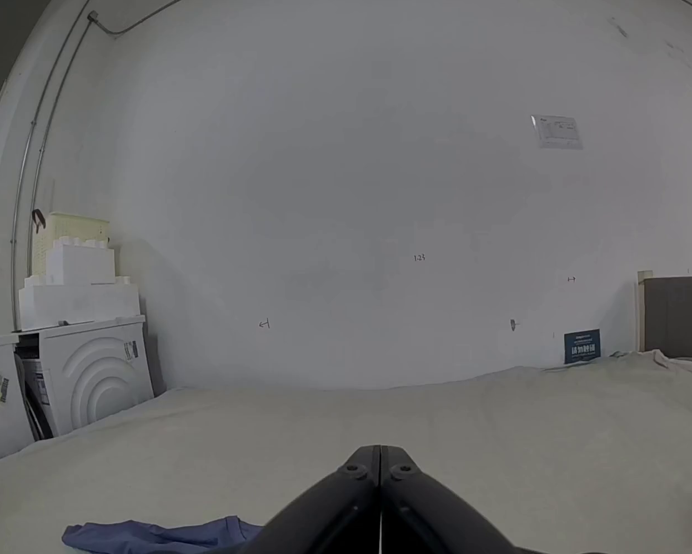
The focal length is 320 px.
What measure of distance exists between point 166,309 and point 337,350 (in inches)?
34.13

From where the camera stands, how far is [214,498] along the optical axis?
0.435 m

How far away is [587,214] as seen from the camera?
1.022 metres

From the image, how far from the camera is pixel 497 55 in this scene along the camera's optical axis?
111.8 centimetres

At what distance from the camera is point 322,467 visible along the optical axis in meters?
0.536

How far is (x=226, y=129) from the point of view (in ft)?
4.401

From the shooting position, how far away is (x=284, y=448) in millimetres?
635

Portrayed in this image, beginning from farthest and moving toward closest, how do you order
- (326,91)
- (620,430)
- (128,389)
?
(326,91)
(128,389)
(620,430)

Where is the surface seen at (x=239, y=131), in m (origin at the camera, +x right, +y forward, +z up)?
(-0.502, 1.327, 0.674)

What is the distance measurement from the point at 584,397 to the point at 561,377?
204 mm

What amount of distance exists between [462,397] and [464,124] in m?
1.040

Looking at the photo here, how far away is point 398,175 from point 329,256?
0.416m

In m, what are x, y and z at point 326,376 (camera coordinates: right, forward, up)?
(-0.080, 1.192, -0.387)

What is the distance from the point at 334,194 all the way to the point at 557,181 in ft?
3.003

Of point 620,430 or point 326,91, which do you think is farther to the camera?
point 326,91

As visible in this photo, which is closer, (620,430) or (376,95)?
(620,430)

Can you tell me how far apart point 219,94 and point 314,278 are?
1.076m

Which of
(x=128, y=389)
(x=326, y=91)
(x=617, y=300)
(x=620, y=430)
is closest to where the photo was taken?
(x=620, y=430)

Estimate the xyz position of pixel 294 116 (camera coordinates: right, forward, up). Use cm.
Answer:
(-23.7, 127.6, 70.4)

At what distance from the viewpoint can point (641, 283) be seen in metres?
0.889

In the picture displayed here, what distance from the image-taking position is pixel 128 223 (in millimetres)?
1449

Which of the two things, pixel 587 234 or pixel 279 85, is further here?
pixel 279 85

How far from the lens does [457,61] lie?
1152mm
